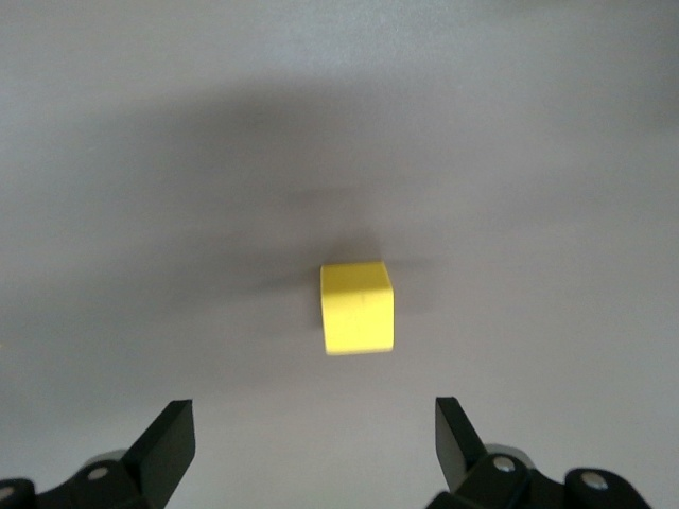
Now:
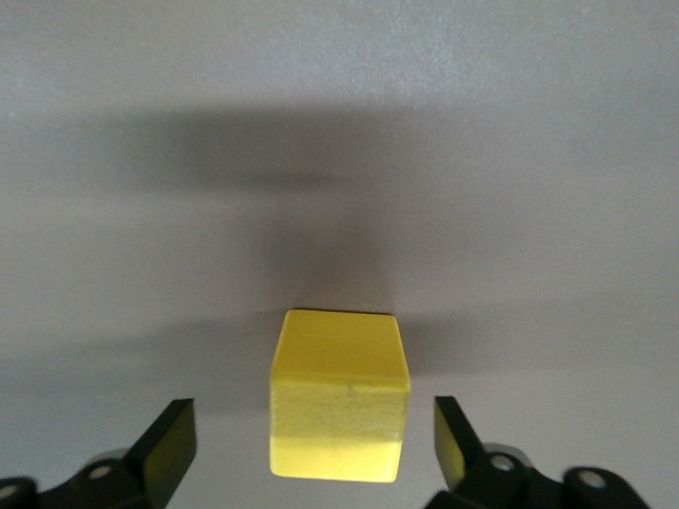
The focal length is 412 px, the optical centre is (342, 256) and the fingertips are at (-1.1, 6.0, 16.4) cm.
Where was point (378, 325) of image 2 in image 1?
[374, 267]
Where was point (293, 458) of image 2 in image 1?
[337, 344]
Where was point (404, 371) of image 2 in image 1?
[390, 285]
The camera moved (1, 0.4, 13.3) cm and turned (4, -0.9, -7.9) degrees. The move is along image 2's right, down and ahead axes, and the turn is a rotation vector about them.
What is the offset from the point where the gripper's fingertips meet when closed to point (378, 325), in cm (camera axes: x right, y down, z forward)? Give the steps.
Same point in image 1: (374, 267)
Lens distortion: small
Corrected for the turn = (374, 267) rotated by (-4, 0.9, 7.9) degrees = (377, 301)
Disparity in y = 301 - 325 = -24 px
Pixels from centre = 301 - 256 = 45 px
Depth = (focal length * move down - pixels from centre * move ahead) / disparity = (412 * 0.4 - 45 * 13.3) / (-24) = (164.8 - 598.5) / (-24) = -433.7 / (-24) = 18.1 cm
Right of the camera = (x - centre x) * depth / focal length = (378 - 342) * 18.1 / 412 = 1.6 cm
Down from the camera = (y - centre y) * depth / focal length = (325 - 256) * 18.1 / 412 = 3.0 cm
From the fingertips = (right, down, depth) - fingertips = (1.6, 3.0, 18.1) - (-1.1, 6.0, 16.4) = (2.7, -3.0, 1.7) cm
If I closed now, would that point be between the fingertips? no
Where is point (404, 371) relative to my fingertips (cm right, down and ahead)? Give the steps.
Same point in image 1: (390, 285)
Lens distortion: small
Corrected for the turn = (390, 285) rotated by (-4, 0.9, 7.9) degrees = (390, 321)
Disparity in y = 321 - 371 = -50 px
Pixels from centre = 321 - 256 = 65 px
Depth = (focal length * move down - pixels from centre * move ahead) / disparity = (412 * 0.4 - 65 * 13.3) / (-50) = (164.8 - 864.5) / (-50) = -699.7 / (-50) = 14.0 cm
Right of the camera = (x - centre x) * depth / focal length = (404 - 342) * 14.0 / 412 = 2.1 cm
Down from the camera = (y - centre y) * depth / focal length = (371 - 256) * 14.0 / 412 = 3.9 cm
From the fingertips = (right, down, depth) - fingertips = (2.1, 3.9, 14.0) - (-1.1, 6.0, 16.4) = (3.2, -2.1, -2.4) cm
If I closed now, would that point be between the fingertips? no
